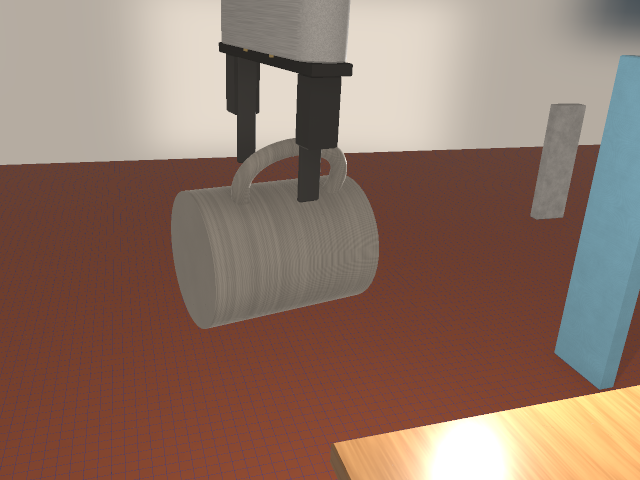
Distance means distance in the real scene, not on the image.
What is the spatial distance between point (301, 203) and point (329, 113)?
67 mm

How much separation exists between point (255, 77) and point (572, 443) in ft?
1.822

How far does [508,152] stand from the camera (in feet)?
17.435

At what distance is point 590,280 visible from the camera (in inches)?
78.29

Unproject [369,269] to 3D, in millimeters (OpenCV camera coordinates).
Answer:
(30, 18, 360)

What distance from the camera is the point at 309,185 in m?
0.311

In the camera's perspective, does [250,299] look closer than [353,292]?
Yes

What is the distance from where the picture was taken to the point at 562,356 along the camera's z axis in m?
2.151

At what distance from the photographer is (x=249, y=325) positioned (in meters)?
2.289

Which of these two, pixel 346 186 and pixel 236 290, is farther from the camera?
pixel 346 186

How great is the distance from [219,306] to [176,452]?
147.0 centimetres

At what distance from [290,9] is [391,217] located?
3.291m

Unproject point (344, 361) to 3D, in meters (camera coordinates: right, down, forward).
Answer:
(0.087, 0.430, 2.086)

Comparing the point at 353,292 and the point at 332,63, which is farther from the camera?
the point at 353,292

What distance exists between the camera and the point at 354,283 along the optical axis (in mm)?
361

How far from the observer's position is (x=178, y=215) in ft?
1.155

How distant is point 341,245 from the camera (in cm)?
34.4

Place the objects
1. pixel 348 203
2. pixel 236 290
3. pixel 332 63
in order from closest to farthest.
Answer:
1. pixel 332 63
2. pixel 236 290
3. pixel 348 203

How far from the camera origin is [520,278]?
280.2 centimetres

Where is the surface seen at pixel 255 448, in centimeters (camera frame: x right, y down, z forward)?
(-18.2, 58.8, 166.2)

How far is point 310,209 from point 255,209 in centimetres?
3.3

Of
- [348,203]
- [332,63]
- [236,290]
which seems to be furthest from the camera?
[348,203]

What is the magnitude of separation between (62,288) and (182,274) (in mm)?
2379
